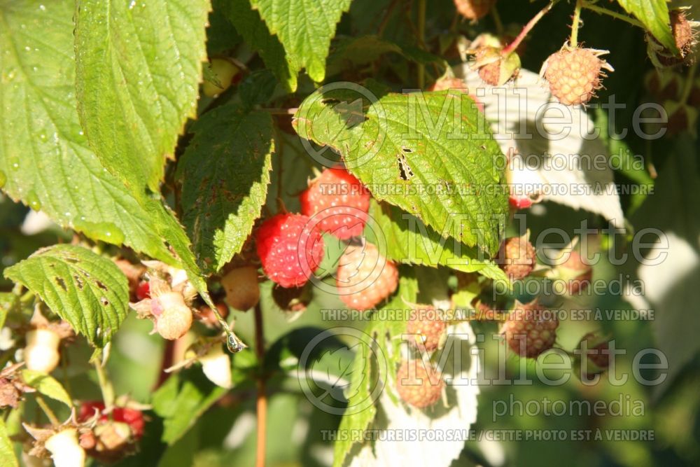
**Question:** Compute the depth of the spot at pixel (547, 40) in camera coordinates.
**Answer:** 37.8 cm from the camera.

**Question:** Tell me the distance from the viewpoint to the red ripe raspberry near (337, 203).
**Answer:** Somewhere near 32.2 cm.

**Question:** Could you estimate how far the unripe orange raspberry near (575, 74) is from the camera?
**Answer:** I'd say 29.9 cm.

**Question:** What distance is the white unripe fruit near (171, 315) from the camera at?
**Answer:** Depth: 29.9 cm.

